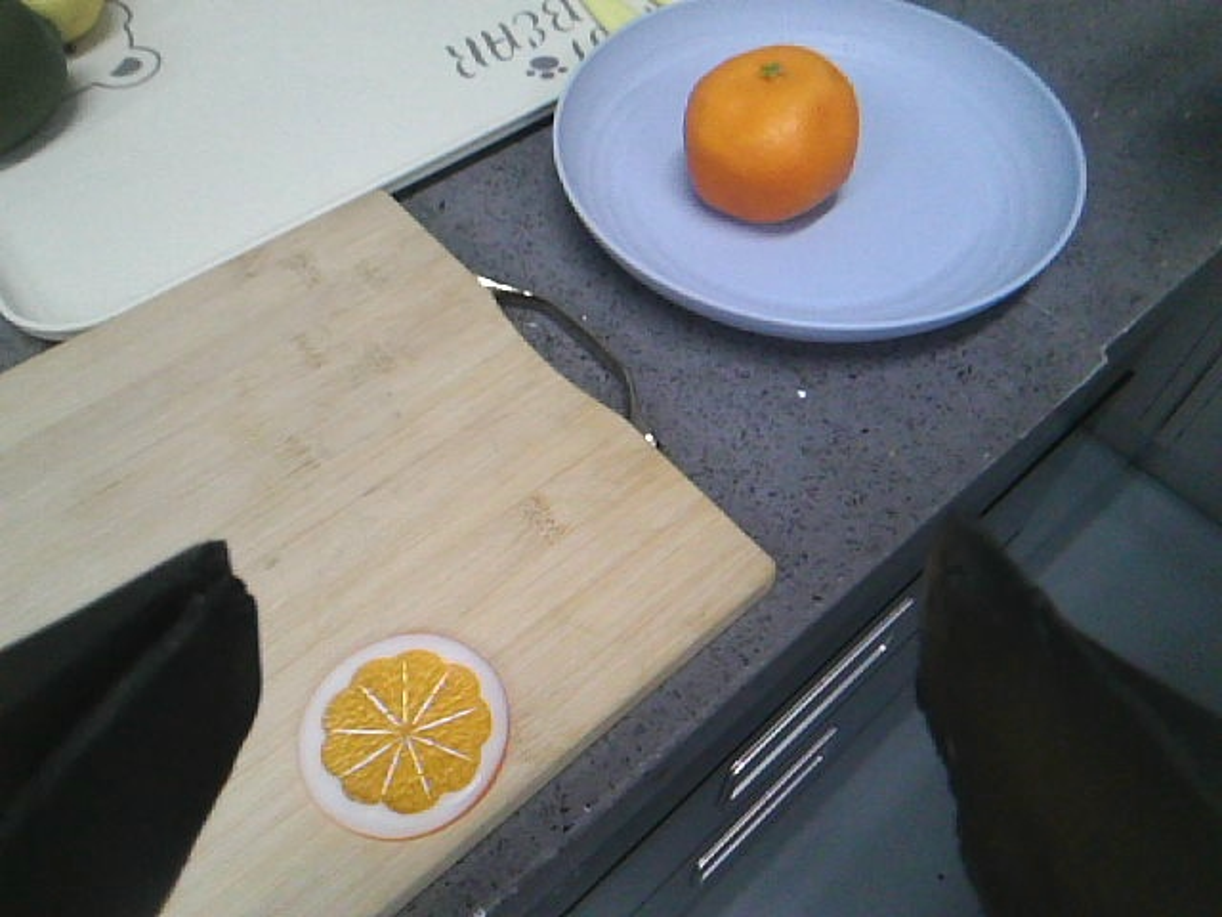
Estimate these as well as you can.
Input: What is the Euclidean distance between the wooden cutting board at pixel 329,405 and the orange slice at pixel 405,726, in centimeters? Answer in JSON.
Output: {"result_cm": 12.4}
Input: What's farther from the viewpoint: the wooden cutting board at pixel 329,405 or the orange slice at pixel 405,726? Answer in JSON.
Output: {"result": "wooden cutting board"}
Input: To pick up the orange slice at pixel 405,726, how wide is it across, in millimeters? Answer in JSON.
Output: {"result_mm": 58}
